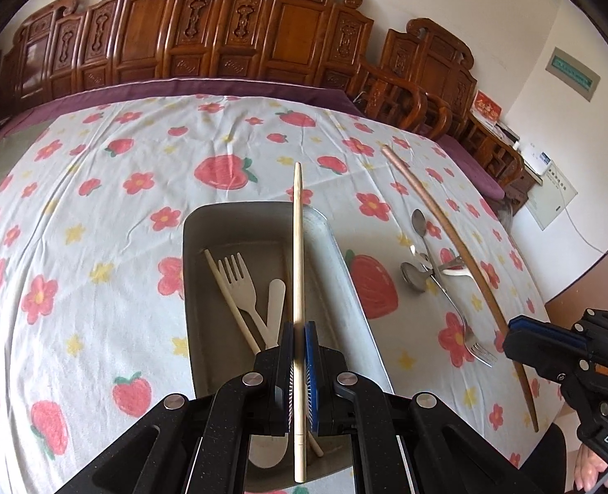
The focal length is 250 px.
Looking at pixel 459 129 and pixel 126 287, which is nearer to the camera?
pixel 126 287

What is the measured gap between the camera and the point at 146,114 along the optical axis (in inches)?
14.80

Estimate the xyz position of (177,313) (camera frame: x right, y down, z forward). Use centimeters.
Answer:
(-10.6, 5.4, 18.8)

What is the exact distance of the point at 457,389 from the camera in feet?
0.682

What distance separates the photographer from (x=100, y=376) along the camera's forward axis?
13.2cm

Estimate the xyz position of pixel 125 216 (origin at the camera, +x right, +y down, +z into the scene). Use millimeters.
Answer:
(-197, -38, 230)

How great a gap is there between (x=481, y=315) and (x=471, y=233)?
0.186 m

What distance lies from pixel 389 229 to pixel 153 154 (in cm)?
35.2

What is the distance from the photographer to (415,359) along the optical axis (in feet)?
0.721

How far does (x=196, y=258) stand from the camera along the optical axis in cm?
20.7

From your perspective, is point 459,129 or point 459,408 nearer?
point 459,408

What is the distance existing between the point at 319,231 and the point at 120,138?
1.220 feet

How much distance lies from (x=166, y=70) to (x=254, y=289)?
118.0cm

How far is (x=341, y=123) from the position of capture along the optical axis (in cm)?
52.7

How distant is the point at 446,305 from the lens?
0.276 meters

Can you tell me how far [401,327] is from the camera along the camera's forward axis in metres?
0.240

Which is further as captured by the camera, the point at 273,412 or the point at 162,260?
the point at 162,260
